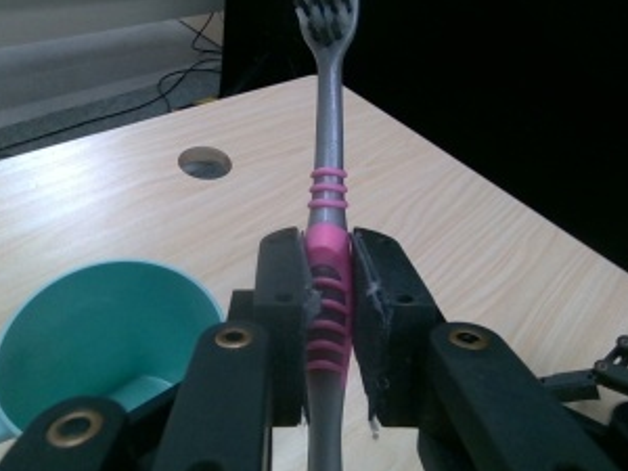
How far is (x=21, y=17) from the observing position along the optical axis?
1.240m

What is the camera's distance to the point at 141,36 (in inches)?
73.18

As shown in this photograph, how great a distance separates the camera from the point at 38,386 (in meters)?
0.190

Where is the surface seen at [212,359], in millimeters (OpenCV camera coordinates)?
(-14, 18, 64)

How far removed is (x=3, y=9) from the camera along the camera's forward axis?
3.908ft

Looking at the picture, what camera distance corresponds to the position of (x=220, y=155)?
43.5 centimetres

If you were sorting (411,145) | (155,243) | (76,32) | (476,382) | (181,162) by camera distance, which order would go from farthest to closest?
(76,32), (411,145), (181,162), (155,243), (476,382)

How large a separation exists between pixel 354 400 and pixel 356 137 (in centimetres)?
30.9

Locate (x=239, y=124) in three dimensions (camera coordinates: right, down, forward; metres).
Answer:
(-0.079, -0.117, 0.476)

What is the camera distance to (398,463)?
26.9 centimetres

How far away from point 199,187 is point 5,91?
59.07 inches

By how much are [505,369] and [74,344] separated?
20.3 cm

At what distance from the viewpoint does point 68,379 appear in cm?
21.4

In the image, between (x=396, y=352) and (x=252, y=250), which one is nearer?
(x=396, y=352)

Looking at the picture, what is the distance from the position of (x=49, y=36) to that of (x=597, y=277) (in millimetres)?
1544

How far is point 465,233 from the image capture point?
1.426ft

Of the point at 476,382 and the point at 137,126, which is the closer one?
the point at 476,382
